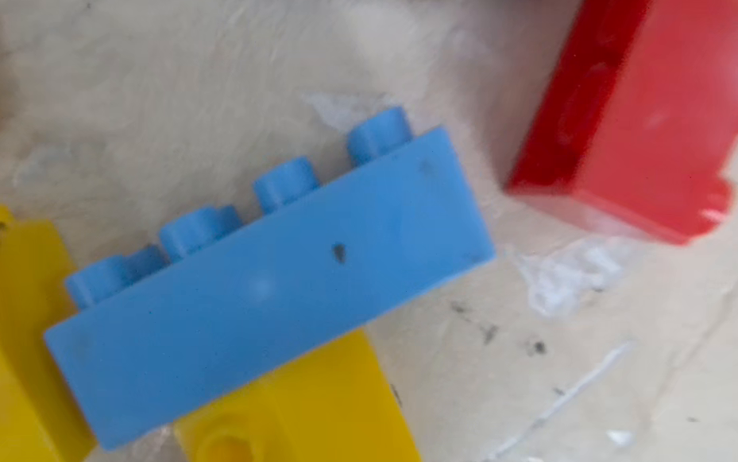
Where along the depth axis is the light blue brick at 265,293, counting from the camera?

Roughly 72 millimetres.

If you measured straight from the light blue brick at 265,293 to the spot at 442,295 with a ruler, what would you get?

Just about 44 millimetres.

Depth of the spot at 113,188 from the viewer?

Depth: 102 millimetres.

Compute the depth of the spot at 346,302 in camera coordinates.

73 millimetres or so.

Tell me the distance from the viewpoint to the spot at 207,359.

That's 73 millimetres.

